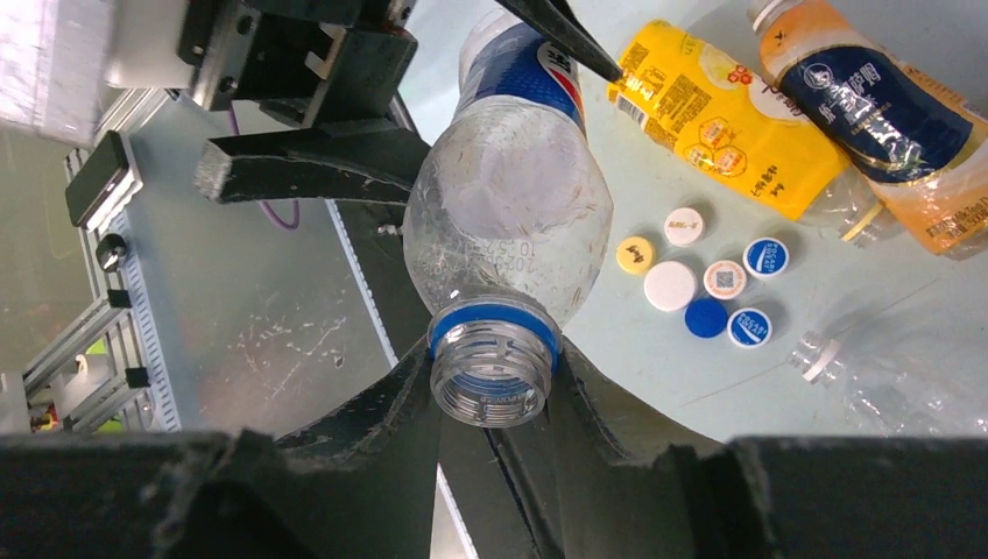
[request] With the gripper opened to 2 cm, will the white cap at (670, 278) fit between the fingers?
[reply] no
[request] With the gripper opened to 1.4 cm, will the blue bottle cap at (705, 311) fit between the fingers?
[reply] no
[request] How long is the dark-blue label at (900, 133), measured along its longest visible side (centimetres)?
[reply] 10.2 cm
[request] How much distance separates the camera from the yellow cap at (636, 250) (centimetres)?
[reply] 40.1 cm
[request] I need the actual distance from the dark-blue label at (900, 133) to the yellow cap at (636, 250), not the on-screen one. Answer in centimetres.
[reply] 17.8 cm
